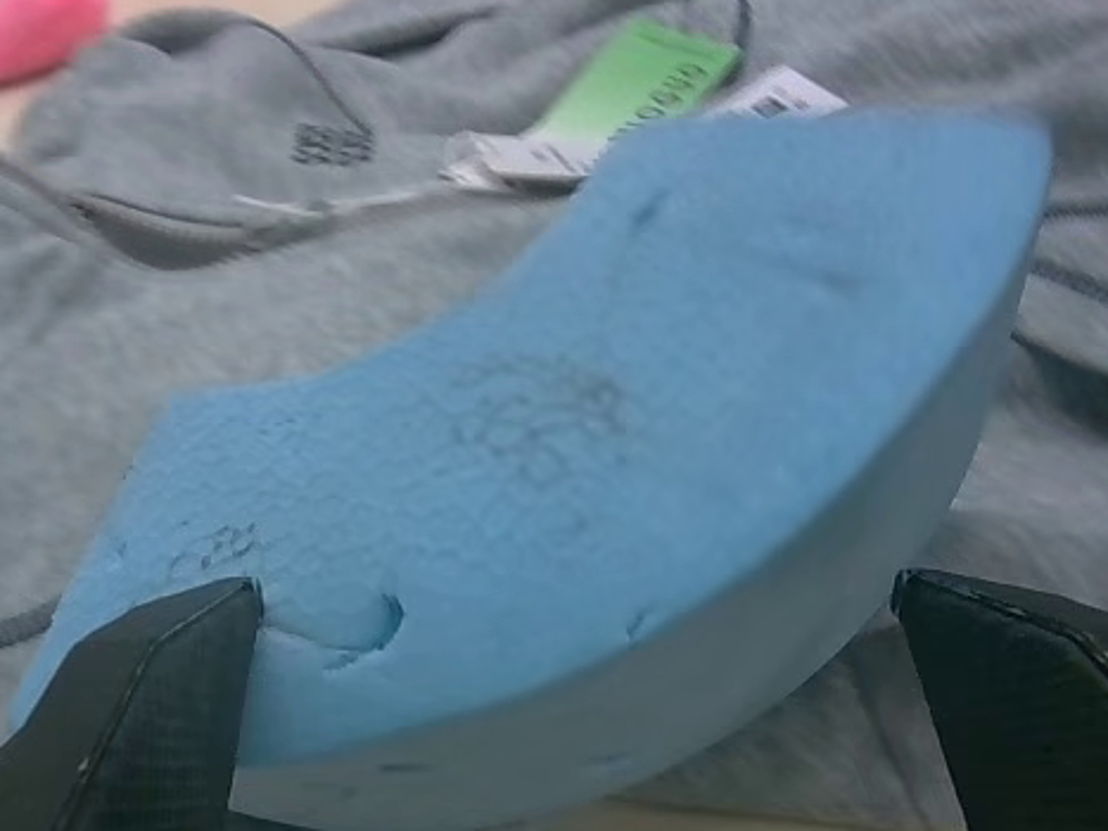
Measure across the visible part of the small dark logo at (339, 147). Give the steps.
Physical span ≈ 2.4 cm
Endpoints: (295, 143), (373, 151)
Span in the image = √((373 − 295)² + (151 − 143)²) = 78 px
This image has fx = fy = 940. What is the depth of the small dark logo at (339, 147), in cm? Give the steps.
Depth = focal length × physical span ÷ span in the image = 940 × 2.4 ÷ 78 = 28.9 cm
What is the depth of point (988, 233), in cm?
9.4
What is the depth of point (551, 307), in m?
0.107
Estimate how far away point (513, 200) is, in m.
0.236
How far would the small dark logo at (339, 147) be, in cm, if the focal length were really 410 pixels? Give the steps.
Depth = focal length × physical span ÷ span in the image = 410 × 2.4 ÷ 78 = 12.6 cm
